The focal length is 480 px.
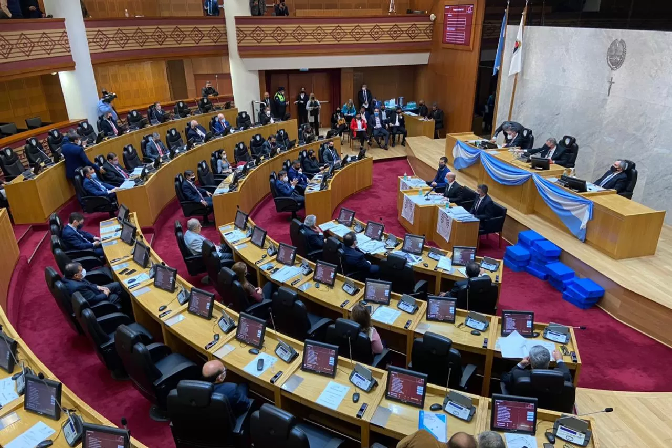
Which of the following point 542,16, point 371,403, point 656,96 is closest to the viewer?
point 371,403

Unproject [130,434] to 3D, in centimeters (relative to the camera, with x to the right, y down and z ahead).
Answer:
(-210, 215, 493)

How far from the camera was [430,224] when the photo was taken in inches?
379

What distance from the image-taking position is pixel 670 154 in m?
9.50

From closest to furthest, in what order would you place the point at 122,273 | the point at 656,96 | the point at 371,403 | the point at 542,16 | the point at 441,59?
1. the point at 371,403
2. the point at 122,273
3. the point at 656,96
4. the point at 542,16
5. the point at 441,59

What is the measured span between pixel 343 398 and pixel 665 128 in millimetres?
8968

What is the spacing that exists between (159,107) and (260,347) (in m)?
11.8

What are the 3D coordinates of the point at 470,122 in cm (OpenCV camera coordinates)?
(447, -336, 1602)

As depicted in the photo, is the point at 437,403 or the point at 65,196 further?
the point at 65,196

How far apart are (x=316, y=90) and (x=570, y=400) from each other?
672 inches

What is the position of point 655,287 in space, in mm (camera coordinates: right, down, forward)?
(4636, 920, 6988)

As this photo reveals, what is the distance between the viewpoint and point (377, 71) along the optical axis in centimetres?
1981

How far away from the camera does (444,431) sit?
13.1ft

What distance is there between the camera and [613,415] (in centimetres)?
519

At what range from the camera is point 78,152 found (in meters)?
9.63

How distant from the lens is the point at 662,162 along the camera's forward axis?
968cm

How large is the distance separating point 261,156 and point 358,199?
2.69 m

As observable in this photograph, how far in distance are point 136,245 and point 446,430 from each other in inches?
196

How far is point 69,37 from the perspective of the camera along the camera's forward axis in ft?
44.0

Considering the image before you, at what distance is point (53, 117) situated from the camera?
1772 centimetres

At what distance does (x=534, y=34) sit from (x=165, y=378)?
42.2 ft

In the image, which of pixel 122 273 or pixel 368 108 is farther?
pixel 368 108

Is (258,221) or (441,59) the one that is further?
(441,59)
